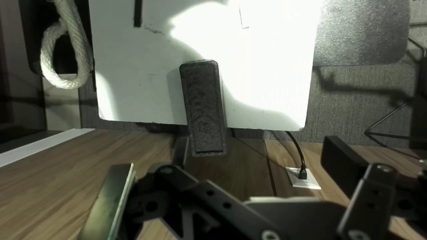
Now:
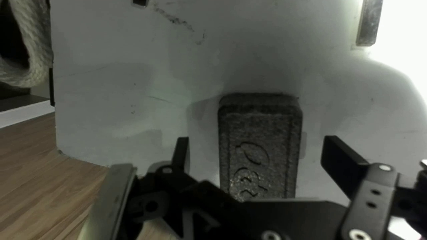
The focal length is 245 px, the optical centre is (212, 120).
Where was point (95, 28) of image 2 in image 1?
[115, 43]
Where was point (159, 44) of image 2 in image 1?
[149, 45]
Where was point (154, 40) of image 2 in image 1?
[146, 44]
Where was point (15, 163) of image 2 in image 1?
[50, 172]
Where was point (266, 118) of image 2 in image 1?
[202, 68]
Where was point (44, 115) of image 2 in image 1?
[65, 139]
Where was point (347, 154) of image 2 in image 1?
on the gripper
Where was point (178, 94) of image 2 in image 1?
[161, 69]
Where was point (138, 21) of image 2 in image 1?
[137, 35]
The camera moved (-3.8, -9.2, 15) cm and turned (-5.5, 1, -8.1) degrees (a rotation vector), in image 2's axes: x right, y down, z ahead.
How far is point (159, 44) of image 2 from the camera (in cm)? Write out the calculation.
In image 1: (149, 45)
Lens distortion: small
Corrected for the turn = (149, 45) rotated by (5.5, -1, 8.1) degrees = (155, 9)
Disparity in y = 9 - 44 = -35 px
Pixels from centre = 9 - 120 = -111 px
Depth = (focal length * move down - pixels from centre * move ahead) / disparity = (245 * (-9.2) - (-111) * 15) / (-35) = (-2254 - (-1665)) / (-35) = -589 / (-35) = 16.8 cm
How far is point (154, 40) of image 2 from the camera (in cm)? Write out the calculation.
In image 1: (146, 44)
Lens distortion: small
Corrected for the turn = (146, 44) rotated by (5.5, -1, 8.1) degrees = (152, 8)
Disparity in y = 8 - 40 = -32 px
Pixels from centre = 8 - 120 = -112 px
Depth = (focal length * move down - pixels from centre * move ahead) / disparity = (245 * (-9.2) - (-112) * 15) / (-32) = (-2254 - (-1680)) / (-32) = -574 / (-32) = 17.9 cm
